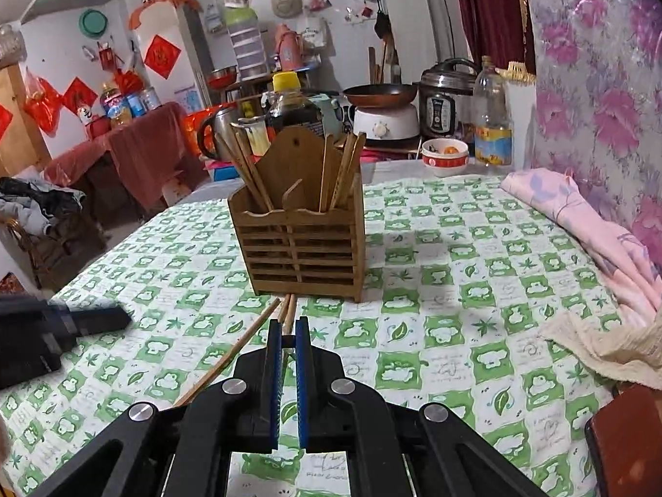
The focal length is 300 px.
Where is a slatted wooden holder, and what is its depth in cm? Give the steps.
Location: (295, 249)
Edges: (296, 127), (296, 293)
Size in the image = 293 - 127 = 166 px
True size ≈ 20.1 cm
Depth = focal length × true size / size in the image = 300 × 20.1 / 166 = 36.3 cm
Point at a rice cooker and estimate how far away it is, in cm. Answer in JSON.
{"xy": [447, 113], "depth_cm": 73.7}
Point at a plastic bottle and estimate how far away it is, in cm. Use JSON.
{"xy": [492, 121], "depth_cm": 54.9}
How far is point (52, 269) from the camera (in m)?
1.657
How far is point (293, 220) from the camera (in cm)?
32.0
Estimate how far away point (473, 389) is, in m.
0.206
